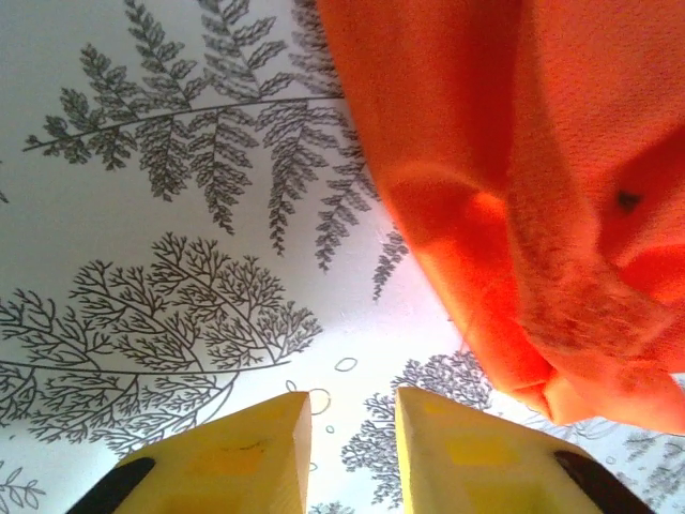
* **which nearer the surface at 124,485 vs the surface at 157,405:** surface at 124,485
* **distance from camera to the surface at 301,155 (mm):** 96
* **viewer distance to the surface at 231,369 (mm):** 105
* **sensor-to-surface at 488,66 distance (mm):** 88
